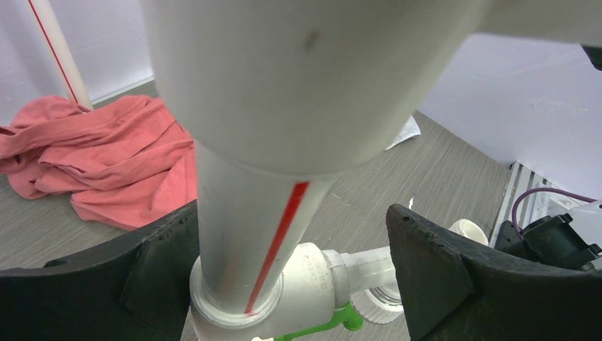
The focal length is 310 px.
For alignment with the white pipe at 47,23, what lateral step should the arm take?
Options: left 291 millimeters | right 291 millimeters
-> left 291 millimeters
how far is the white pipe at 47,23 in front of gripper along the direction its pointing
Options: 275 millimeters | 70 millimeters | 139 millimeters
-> 275 millimeters
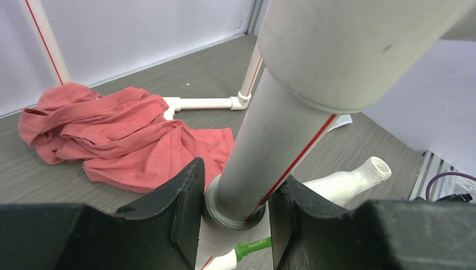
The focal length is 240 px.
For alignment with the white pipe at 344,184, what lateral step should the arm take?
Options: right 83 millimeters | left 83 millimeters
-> right 83 millimeters
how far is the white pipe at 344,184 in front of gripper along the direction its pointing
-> 8 millimeters.
